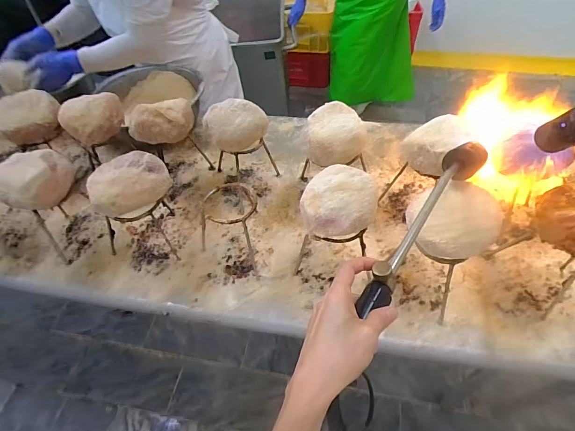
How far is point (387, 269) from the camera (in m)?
0.428
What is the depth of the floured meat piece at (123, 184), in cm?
61.4
